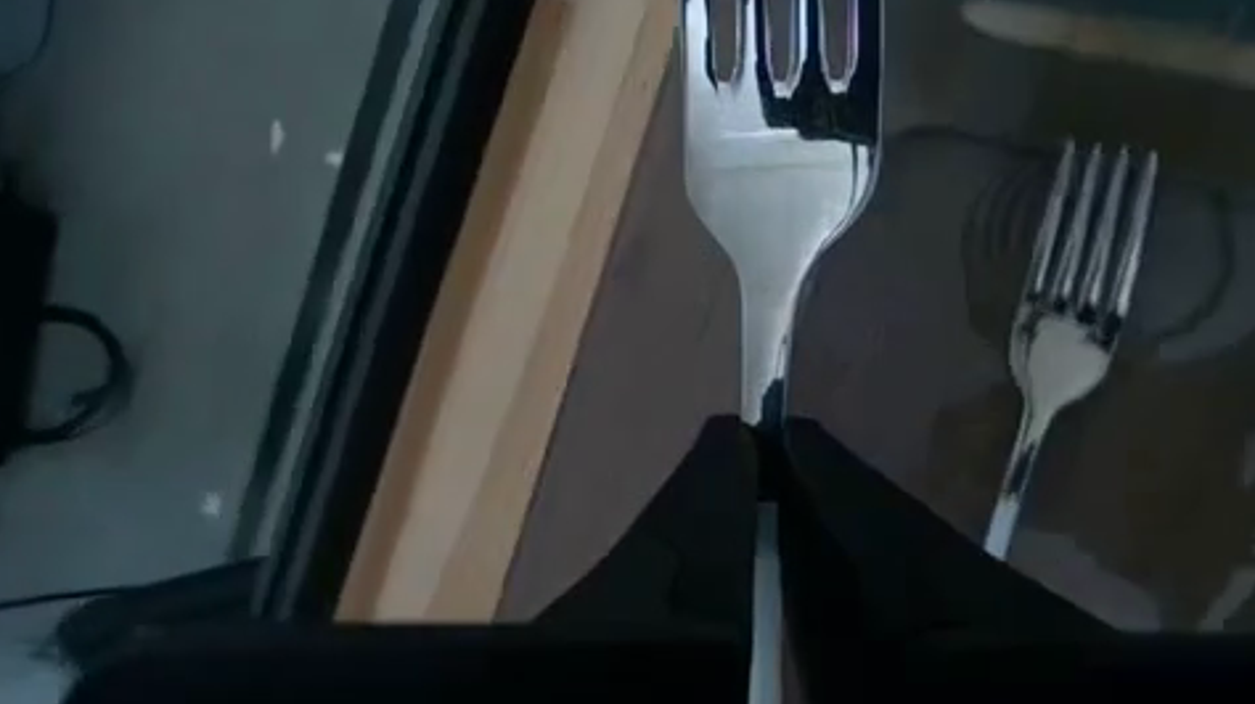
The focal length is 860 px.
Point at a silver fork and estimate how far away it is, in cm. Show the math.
Pixel: (1084, 268)
Edge pixels: (1012, 337), (1106, 363)
Size in the image = sqrt((1106 - 1012)^2 + (363 - 337)^2) = 98 px
Real size ≈ 2.1 cm
Distance from the camera = focal length * real size / size in the image = 860 * 2.1 / 98 = 18.4 cm
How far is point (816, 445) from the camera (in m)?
0.096
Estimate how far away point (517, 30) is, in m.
0.269
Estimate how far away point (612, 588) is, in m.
0.064
